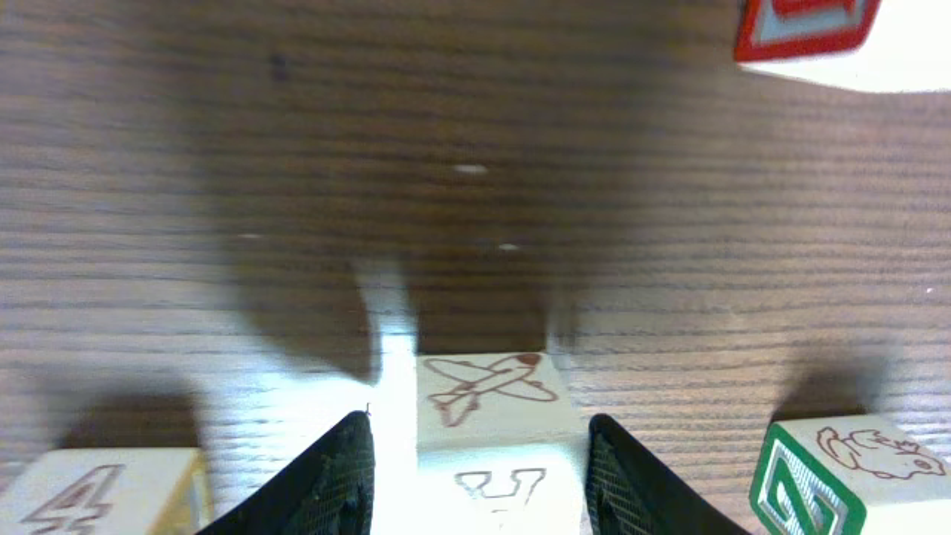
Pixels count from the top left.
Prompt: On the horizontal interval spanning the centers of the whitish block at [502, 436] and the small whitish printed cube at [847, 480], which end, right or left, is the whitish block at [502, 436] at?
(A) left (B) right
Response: (A) left

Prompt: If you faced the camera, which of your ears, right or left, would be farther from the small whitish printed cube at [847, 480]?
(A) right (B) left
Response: (A) right

